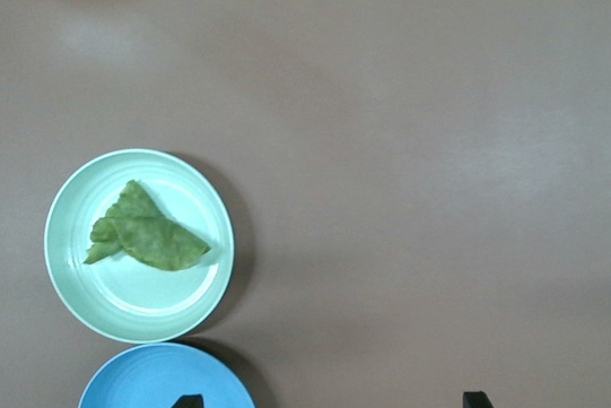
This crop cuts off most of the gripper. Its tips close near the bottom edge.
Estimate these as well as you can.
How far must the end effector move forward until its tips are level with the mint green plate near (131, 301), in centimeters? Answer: 30.0 centimeters
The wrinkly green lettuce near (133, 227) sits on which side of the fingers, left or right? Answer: Left
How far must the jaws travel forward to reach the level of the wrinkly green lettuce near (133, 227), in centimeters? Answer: 27.0 centimeters
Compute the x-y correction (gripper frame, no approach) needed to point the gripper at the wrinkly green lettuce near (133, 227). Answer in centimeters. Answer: Left by 21.2 centimeters, then up by 4.1 centimeters
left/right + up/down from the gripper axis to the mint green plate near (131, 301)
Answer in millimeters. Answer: Left by 235 millimeters, then down by 40 millimeters
